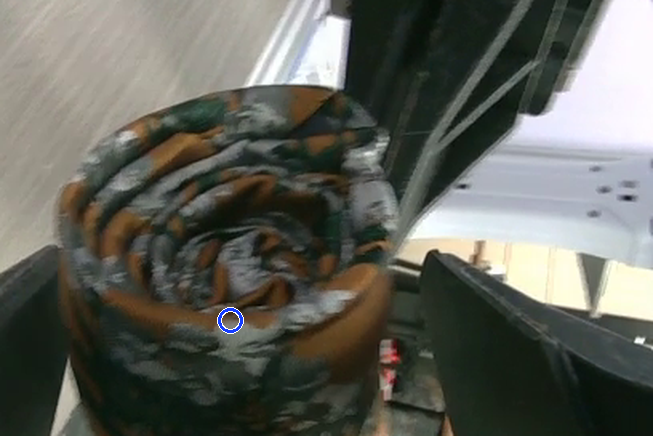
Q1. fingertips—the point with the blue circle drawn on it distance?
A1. 5.5 centimeters

